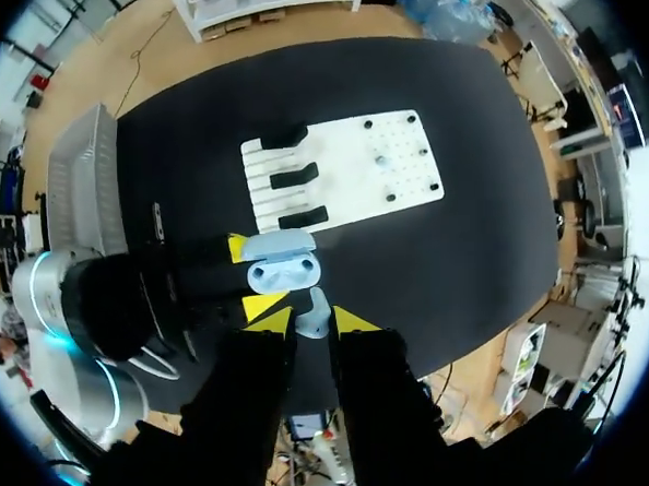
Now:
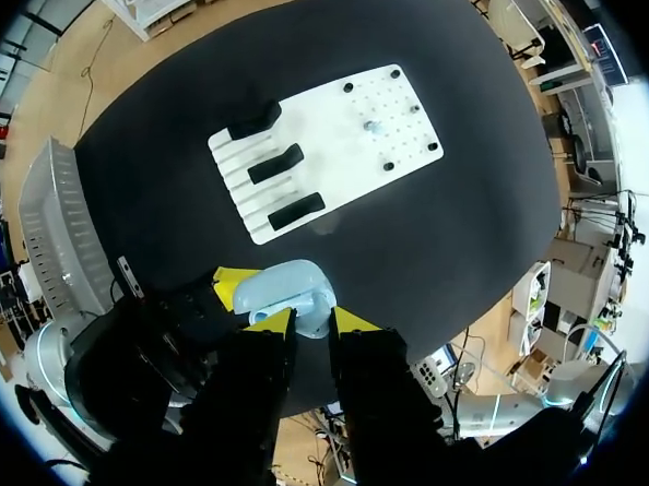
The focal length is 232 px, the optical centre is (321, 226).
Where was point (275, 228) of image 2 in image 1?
[282, 231]
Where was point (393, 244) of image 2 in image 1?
[384, 268]
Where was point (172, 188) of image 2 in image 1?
[200, 178]
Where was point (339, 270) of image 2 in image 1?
[330, 282]
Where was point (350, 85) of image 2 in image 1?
[369, 123]
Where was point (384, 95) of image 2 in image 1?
[397, 136]
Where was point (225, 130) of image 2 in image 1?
[258, 140]
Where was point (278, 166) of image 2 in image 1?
[295, 179]
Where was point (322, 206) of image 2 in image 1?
[326, 219]
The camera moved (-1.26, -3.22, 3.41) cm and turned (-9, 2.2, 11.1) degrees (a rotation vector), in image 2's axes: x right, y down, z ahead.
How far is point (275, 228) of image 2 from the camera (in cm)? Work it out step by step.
Match in image 1: (282, 231)
Lens distortion: small
Without the rotation = (282, 231) rotated by (9, -2.2, -11.1) degrees = (271, 203)
Parallax in y = 203 − 228 = -25 px
Pixels from centre = 203 − 226 = -23 px
Depth = (focal length × move down − pixels from centre × move ahead) ÷ parallax = (232 × (-3.22) − (-23) × 3.41) ÷ (-25) = (-747.04 − (-78.43)) ÷ (-25) = -668.61 ÷ (-25) = 26.7 cm
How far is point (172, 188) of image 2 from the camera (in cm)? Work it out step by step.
Match in image 1: (200, 178)
Lens distortion: too large to triangulate
Estimated depth ≈ 26.6 cm
